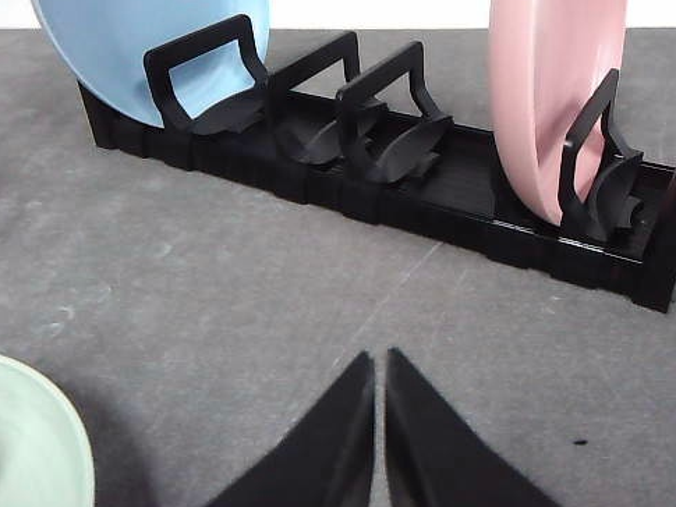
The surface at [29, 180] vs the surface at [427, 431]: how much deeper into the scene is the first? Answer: It's 0.349 m deeper.
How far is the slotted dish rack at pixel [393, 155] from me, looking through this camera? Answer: Close to 0.397 m.
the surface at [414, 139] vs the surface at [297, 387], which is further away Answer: It would be the surface at [414, 139].
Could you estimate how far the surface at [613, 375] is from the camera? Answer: Around 0.272 m.
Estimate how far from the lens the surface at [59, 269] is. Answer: I'd estimate 0.358 m.
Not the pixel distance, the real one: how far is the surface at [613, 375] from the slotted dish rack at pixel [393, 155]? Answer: Just about 0.190 m.
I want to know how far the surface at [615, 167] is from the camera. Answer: It's about 0.361 m away.
